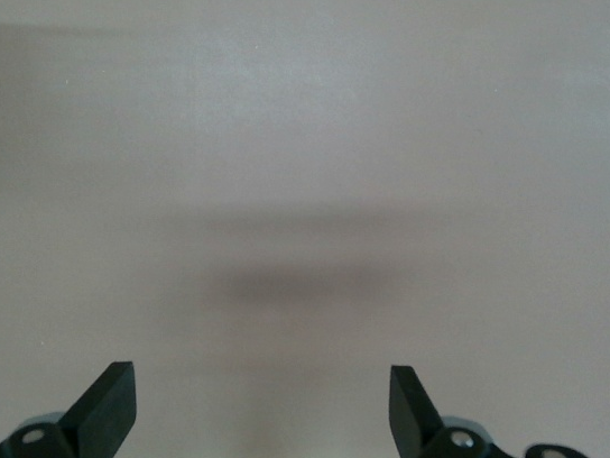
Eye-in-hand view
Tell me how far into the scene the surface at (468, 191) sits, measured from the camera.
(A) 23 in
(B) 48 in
(A)
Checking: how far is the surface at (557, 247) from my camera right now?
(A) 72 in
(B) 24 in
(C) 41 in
(B)
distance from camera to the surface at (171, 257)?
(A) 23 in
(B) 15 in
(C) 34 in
(A)
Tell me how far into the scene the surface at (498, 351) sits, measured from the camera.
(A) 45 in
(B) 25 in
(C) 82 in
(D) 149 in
(B)
